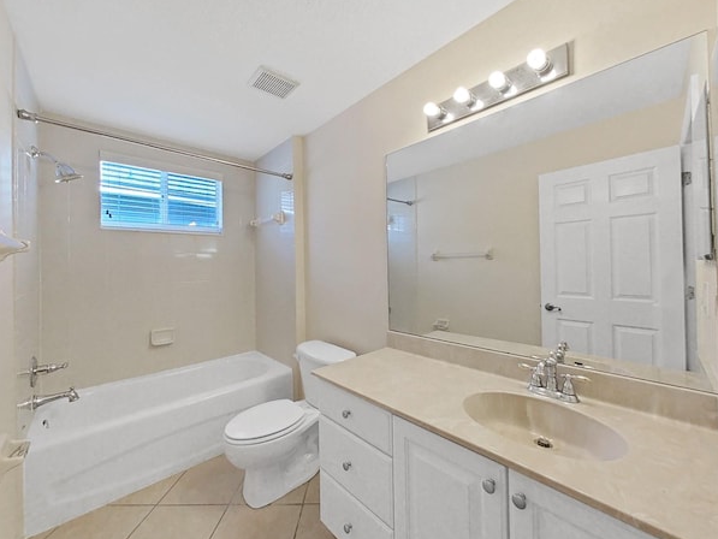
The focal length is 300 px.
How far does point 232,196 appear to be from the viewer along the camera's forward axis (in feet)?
9.57

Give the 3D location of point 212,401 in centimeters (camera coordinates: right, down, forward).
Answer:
(-100, 90, 208)

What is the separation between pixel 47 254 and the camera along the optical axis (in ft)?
6.75

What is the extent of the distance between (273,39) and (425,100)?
30.9 inches

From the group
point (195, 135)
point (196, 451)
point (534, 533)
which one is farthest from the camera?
point (195, 135)

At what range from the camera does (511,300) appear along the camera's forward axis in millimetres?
1269

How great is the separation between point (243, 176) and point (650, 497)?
3.25m

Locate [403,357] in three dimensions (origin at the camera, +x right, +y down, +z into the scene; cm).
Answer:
(23, 45, 153)

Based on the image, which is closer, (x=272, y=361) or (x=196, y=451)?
(x=196, y=451)

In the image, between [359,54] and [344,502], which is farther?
[359,54]

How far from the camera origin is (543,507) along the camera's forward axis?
67 cm

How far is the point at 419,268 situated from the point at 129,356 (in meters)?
2.34

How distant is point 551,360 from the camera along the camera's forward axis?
1.06m

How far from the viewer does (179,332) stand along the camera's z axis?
8.53 feet

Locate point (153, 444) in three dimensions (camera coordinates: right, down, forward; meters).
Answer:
(-1.25, 1.07, 1.88)

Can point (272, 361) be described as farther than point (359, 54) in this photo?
Yes

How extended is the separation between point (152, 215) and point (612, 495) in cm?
307

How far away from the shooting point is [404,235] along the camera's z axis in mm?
1676

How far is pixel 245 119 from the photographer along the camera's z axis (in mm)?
2154

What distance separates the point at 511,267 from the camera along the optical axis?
4.15 feet

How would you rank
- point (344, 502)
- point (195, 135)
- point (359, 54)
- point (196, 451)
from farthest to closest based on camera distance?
point (195, 135), point (196, 451), point (359, 54), point (344, 502)

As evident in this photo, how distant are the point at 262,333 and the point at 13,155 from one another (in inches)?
80.1

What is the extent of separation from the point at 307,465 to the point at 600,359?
5.65ft
